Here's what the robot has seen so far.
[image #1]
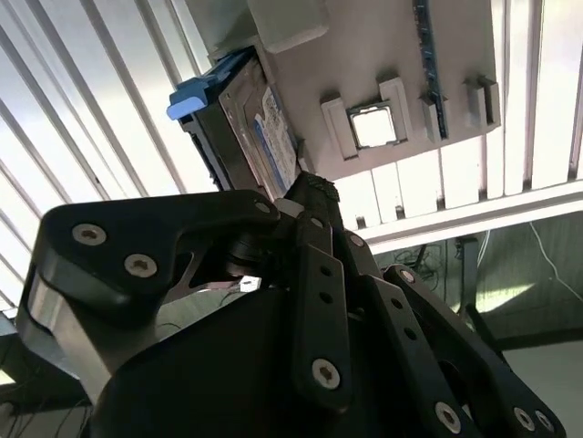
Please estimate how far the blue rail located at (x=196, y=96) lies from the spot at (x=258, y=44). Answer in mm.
~120 millimetres
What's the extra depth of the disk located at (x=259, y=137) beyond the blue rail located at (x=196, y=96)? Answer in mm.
~50 millimetres
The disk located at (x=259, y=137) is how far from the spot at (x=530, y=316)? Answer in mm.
~1807 millimetres
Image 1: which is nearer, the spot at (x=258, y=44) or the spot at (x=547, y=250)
The spot at (x=258, y=44)
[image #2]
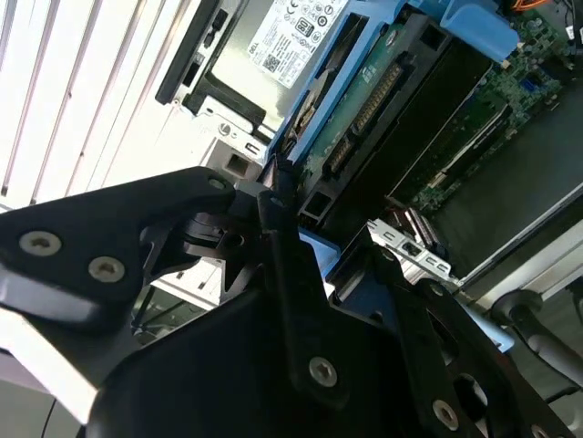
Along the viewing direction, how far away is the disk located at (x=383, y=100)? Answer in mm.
~111 millimetres
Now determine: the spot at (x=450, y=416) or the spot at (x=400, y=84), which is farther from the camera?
The spot at (x=400, y=84)
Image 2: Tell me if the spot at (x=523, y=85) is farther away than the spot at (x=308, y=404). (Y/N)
Y
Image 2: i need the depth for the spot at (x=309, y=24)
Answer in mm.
~257 millimetres
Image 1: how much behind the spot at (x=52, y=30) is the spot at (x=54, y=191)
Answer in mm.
~79 millimetres
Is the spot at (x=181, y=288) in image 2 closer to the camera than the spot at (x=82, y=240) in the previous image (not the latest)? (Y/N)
N
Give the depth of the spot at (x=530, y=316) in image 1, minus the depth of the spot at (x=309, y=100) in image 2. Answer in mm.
1388 millimetres
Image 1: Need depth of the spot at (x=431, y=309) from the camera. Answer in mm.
~106 millimetres
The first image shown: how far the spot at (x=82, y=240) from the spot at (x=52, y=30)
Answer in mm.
~297 millimetres
